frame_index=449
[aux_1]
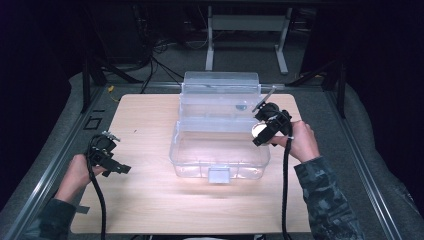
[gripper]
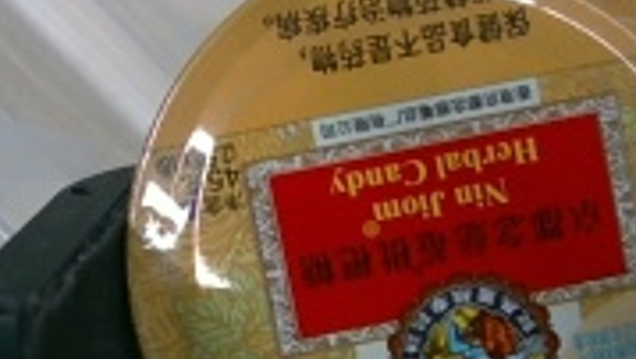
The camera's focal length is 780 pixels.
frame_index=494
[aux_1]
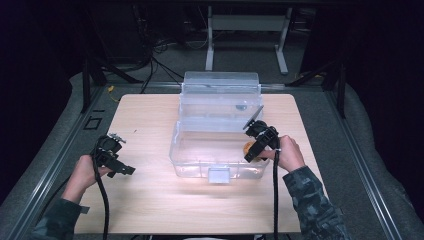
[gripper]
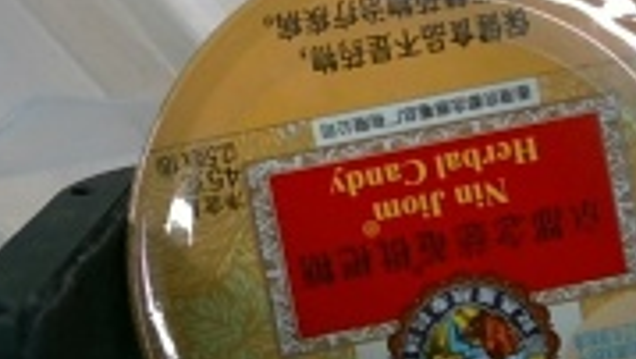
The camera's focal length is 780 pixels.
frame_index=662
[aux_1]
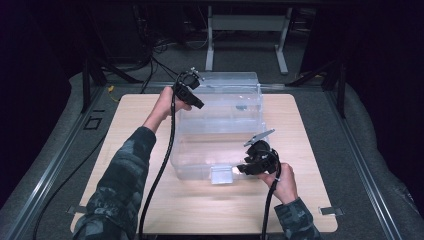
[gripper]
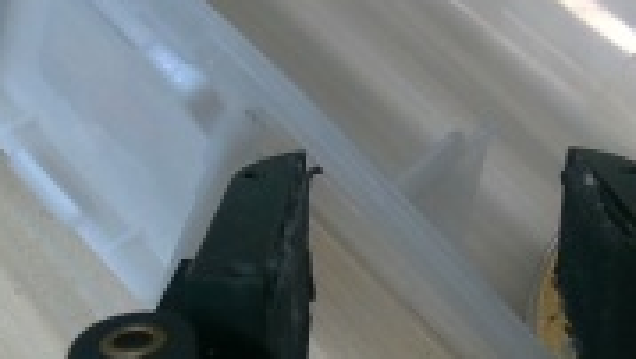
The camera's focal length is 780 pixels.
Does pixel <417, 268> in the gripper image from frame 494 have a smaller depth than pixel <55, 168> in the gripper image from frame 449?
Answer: Yes
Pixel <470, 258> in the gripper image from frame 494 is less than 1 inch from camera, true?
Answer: No
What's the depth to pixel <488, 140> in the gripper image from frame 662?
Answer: Approx. 7.9 inches
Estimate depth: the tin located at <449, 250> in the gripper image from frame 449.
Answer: Approx. 2.8 inches
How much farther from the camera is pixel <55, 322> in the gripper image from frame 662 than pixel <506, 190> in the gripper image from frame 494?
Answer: 5.4 inches
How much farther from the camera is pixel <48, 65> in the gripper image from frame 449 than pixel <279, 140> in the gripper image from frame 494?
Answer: 7.8 inches
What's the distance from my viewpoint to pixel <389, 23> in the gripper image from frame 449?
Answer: Approx. 2.7 inches
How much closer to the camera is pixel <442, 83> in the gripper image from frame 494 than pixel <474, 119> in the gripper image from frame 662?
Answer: 5.3 inches
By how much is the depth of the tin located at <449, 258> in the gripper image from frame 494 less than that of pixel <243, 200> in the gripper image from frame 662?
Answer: 0.9 inches
